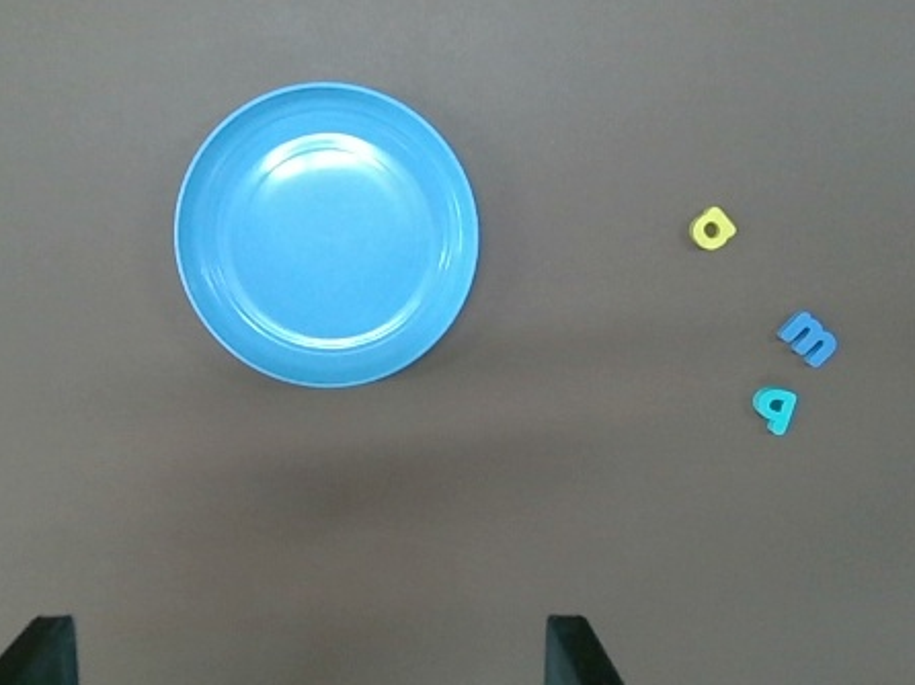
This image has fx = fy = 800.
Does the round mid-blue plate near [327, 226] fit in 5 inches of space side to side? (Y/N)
N.
